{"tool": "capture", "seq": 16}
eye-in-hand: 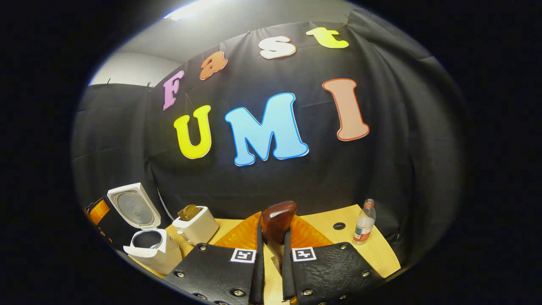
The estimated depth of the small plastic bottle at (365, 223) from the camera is 0.290m.
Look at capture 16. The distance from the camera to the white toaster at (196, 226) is 0.465m.
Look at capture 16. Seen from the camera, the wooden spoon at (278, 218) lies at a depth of 0.095m.
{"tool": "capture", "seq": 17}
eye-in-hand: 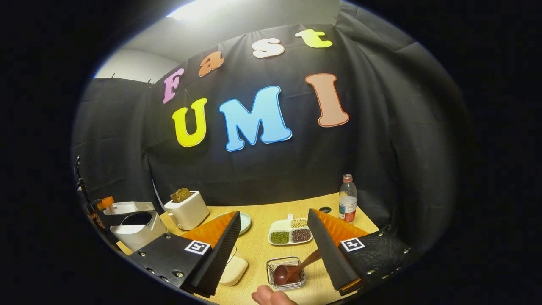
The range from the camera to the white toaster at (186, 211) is 0.495m.
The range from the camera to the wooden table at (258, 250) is 0.359m.
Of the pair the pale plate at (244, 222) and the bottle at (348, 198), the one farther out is the pale plate.
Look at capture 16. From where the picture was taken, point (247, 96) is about 0.585m away.
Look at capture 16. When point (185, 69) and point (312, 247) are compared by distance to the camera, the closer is point (312, 247).
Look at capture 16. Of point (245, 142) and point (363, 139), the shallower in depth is point (363, 139).
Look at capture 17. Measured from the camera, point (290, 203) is 0.658m away.
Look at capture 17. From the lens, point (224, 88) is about 0.662m away.
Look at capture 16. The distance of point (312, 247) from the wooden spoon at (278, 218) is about 0.038m.
